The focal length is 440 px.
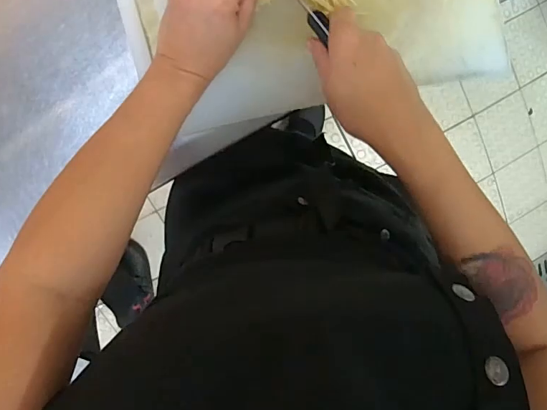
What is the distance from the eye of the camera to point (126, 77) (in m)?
0.41

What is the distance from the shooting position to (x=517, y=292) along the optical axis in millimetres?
285

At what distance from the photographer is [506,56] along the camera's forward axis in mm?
384

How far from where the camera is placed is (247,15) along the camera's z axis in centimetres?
35.8

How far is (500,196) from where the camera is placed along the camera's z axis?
1.31 meters

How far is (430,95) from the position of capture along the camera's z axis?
4.024ft

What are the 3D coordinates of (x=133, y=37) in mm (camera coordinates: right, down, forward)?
(-126, -159, 381)

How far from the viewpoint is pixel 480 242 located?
29.1 centimetres

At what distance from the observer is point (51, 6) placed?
0.38 m

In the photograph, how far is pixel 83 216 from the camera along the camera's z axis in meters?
0.27
